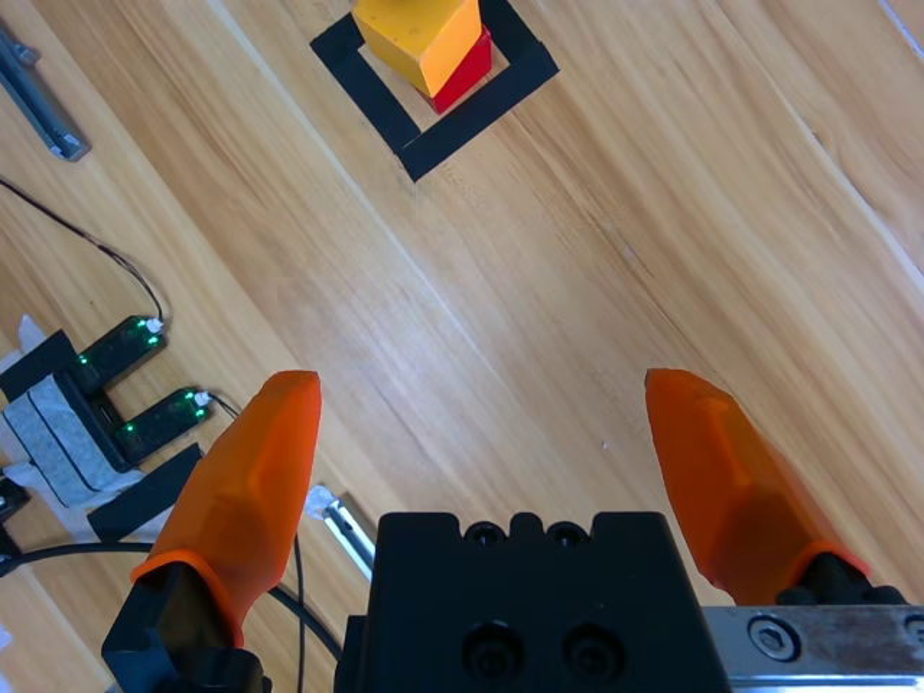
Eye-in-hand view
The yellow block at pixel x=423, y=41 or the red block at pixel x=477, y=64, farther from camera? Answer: red block
